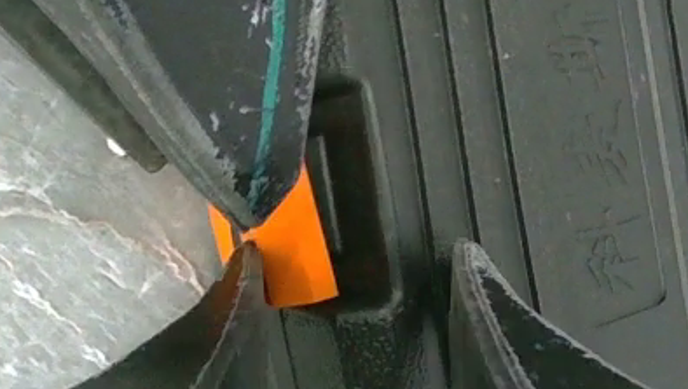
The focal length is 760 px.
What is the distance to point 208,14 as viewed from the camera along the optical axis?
0.328 feet

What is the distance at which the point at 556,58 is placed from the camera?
0.560ft

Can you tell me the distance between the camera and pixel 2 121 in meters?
0.172

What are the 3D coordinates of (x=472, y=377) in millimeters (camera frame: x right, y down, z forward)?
(18, 26, 108)

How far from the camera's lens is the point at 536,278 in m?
0.167

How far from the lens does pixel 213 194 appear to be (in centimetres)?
11.7

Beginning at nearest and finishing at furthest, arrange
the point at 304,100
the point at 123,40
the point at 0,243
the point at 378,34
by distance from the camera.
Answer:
the point at 123,40 < the point at 304,100 < the point at 378,34 < the point at 0,243

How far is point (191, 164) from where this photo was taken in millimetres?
111

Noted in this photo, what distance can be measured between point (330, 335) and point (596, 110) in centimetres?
8.4

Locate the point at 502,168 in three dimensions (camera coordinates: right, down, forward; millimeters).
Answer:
(35, -6, 164)

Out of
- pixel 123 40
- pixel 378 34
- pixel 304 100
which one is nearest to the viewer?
pixel 123 40

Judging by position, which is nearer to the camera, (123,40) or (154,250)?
(123,40)

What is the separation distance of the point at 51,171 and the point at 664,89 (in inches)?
5.94

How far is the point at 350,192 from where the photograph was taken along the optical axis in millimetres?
149

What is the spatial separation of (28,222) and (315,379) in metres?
0.077

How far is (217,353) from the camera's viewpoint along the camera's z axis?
0.300 feet

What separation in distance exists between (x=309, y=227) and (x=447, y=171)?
3.4 cm

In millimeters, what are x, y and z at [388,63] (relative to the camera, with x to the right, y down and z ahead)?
(9, -26, 148)

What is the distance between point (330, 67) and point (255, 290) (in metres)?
0.046

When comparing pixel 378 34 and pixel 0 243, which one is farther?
pixel 0 243

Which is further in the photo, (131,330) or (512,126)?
(131,330)

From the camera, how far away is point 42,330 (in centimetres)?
17.5

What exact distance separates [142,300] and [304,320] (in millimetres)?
56
